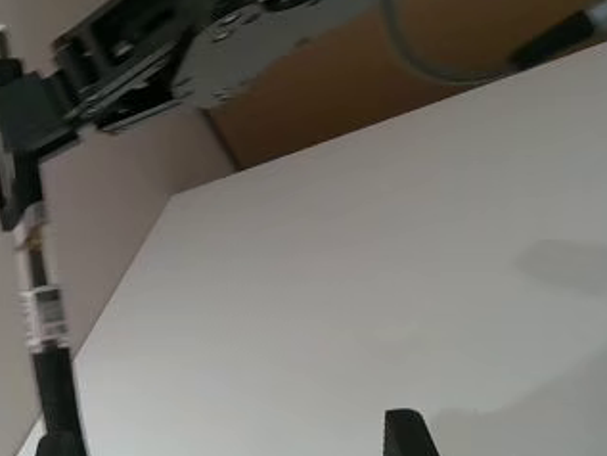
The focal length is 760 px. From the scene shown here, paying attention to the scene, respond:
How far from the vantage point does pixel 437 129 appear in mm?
717

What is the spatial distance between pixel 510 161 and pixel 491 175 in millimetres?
19

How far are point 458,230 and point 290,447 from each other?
0.21m

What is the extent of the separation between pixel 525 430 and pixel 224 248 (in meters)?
0.35

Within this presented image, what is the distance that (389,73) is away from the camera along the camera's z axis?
835 mm

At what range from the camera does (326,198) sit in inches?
27.48

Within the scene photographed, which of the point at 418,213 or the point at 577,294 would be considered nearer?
the point at 577,294

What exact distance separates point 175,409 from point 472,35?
1.567 ft

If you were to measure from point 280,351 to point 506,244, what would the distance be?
0.572ft

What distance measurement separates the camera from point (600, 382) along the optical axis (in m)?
0.42

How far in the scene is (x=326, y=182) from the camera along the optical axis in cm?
72.1

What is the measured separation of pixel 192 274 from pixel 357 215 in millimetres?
157

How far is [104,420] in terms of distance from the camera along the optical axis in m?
0.57

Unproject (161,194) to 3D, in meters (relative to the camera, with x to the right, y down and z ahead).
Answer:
(-0.165, -0.039, 0.865)

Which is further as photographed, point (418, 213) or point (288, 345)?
point (418, 213)

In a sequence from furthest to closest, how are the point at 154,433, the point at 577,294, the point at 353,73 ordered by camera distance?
1. the point at 353,73
2. the point at 154,433
3. the point at 577,294

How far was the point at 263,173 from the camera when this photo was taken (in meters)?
0.78

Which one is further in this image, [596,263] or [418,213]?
[418,213]

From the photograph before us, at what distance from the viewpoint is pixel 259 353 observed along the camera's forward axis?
0.56m

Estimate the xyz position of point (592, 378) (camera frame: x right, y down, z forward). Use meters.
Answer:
(0.152, 0.080, 0.428)

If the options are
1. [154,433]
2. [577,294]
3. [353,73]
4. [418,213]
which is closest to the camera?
[577,294]

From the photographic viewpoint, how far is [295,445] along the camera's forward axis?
0.47m

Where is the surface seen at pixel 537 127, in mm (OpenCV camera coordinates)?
(191, -84, 655)
